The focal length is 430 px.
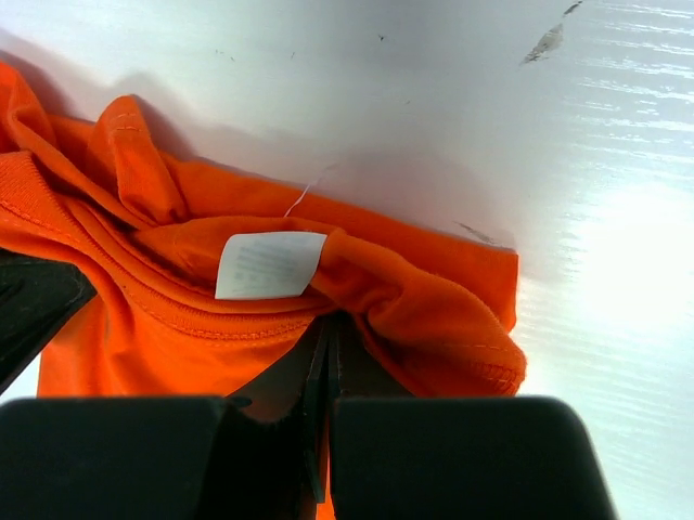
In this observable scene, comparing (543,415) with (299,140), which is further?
(299,140)

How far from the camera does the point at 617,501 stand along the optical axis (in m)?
0.172

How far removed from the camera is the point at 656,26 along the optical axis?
0.287ft

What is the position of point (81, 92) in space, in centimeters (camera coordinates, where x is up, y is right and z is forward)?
(5.9, -9.2, 14.6)

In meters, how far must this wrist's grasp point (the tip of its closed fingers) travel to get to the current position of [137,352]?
0.082

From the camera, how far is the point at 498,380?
0.120 m

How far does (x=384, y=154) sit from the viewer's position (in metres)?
0.123

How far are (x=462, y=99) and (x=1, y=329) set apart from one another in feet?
0.582

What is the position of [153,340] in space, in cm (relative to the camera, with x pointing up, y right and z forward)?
(-2.9, -7.2, 15.7)

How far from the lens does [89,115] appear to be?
150 millimetres

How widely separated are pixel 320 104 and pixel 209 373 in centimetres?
10.2

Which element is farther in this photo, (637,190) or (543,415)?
(637,190)

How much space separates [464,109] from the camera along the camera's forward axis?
109mm

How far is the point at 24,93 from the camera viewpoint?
142 millimetres

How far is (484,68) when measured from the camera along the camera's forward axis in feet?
0.335

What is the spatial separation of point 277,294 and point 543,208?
0.079 m

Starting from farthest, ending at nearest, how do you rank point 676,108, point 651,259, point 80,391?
point 80,391 → point 651,259 → point 676,108

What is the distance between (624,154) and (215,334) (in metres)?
0.126

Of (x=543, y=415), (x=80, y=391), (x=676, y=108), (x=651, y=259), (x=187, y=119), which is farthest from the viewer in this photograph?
(x=80, y=391)

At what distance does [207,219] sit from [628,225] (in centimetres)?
11.9

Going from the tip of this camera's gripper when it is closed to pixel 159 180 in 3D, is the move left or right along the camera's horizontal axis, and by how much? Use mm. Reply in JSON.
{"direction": "left", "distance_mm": 55}

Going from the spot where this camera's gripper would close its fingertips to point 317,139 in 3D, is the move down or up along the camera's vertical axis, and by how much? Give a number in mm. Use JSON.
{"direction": "up", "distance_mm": 56}

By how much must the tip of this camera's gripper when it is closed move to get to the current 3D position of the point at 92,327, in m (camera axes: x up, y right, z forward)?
(-0.008, -0.102, 0.029)

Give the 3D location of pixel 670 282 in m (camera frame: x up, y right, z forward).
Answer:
(-0.005, 0.088, 0.115)

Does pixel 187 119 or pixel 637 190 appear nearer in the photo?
pixel 637 190

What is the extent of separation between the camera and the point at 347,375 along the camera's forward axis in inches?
3.45

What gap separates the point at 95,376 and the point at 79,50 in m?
0.129
